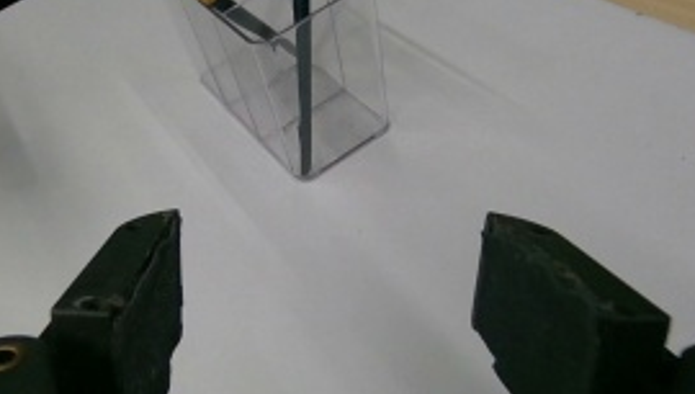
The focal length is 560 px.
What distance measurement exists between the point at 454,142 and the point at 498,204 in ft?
0.143

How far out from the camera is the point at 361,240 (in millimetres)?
258

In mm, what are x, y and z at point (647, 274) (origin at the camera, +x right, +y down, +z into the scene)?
(114, 30, 230)

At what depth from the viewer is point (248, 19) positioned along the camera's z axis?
256mm

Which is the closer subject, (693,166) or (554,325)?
(554,325)

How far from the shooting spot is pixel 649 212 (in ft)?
0.811

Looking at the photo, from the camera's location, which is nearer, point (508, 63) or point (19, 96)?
point (508, 63)

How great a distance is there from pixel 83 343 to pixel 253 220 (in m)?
0.211

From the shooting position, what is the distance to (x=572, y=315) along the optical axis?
0.076 m

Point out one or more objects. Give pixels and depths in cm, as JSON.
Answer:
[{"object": "pencil", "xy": [302, 55], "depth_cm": 23.4}, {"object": "holder", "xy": [346, 93], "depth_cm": 26.4}]

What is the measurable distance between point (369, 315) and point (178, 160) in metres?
0.147

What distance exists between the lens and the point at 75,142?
33.5 centimetres

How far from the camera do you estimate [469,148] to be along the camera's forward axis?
0.931ft

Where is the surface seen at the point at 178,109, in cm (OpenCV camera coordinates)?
(-10.5, -5.5, 33.9)

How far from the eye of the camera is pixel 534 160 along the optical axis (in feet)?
0.897

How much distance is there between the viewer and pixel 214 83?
12.45 inches

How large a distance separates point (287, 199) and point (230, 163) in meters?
0.045

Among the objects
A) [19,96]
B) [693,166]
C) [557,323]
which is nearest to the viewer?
[557,323]
